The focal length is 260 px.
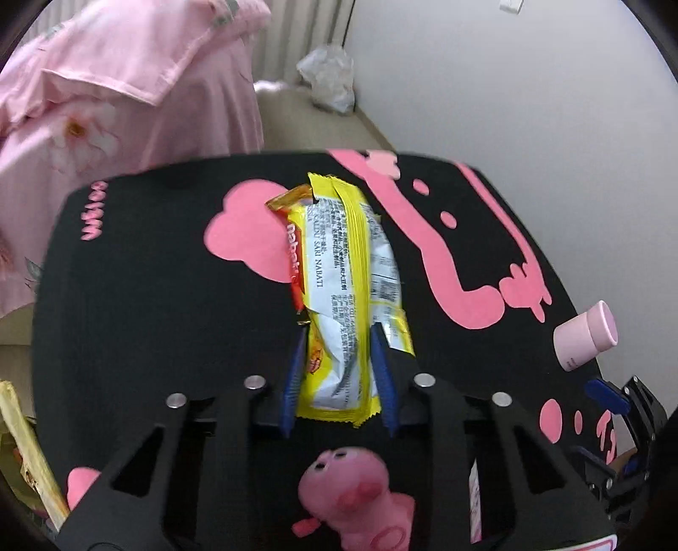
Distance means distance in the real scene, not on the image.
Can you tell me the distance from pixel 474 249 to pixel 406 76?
44.87 inches

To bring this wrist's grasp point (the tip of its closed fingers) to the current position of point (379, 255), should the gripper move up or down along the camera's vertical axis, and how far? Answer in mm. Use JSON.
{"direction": "up", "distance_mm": 42}

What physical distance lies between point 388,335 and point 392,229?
0.107 meters

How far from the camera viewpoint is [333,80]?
1224 millimetres

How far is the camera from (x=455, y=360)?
0.494 ft

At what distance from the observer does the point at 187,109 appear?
0.581ft

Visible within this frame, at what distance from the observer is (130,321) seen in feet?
0.351

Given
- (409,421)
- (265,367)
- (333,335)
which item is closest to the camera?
(409,421)

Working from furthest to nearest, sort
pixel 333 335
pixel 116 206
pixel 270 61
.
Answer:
pixel 270 61, pixel 116 206, pixel 333 335

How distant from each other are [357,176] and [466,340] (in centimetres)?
16.5

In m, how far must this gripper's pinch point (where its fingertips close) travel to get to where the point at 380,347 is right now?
0.036

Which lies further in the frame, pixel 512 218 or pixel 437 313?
pixel 512 218

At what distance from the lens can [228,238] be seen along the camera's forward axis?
154 mm

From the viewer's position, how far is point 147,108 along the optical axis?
0.149 meters

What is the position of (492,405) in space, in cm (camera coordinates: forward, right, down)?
(6.2, 4.8, 4.1)

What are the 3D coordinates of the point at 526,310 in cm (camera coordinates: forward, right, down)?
(19.9, 18.3, 3.7)

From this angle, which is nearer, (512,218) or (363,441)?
(363,441)

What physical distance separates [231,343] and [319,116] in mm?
1544

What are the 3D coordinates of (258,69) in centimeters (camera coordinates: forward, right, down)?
(138.7, -55.8, -144.1)

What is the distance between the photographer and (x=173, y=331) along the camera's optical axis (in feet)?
0.374

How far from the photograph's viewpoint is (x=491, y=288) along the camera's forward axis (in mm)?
198

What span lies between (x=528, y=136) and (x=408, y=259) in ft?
2.257

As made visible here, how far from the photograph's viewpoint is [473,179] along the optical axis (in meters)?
0.306

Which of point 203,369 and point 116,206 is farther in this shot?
point 116,206

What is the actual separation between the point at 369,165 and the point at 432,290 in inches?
5.43

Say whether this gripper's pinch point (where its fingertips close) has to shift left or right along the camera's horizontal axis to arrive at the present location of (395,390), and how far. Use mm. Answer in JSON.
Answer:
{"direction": "right", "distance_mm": 19}

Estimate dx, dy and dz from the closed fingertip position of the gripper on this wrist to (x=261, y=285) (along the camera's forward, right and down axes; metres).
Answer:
(0.013, -0.042, -0.026)
